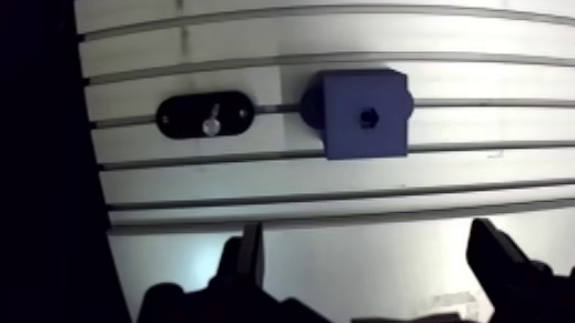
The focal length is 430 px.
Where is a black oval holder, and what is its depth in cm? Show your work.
Pixel: (239, 112)
Edge pixels: (154, 119), (256, 111)
Size in pixels = sqrt((256 - 154)**2 + (119 - 111)**2) = 102 px
Physical size ~ 10.8 cm
Depth = focal length * physical size / size in pixels = 430 * 10.8 / 102 = 45.5 cm
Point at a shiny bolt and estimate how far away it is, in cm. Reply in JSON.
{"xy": [210, 124], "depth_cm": 38.7}
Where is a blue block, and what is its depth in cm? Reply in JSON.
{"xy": [357, 142], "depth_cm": 37.6}
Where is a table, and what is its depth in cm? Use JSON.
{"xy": [490, 38], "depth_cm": 40.7}
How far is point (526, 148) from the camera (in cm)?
45.0
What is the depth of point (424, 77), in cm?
42.4
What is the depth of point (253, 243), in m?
0.146
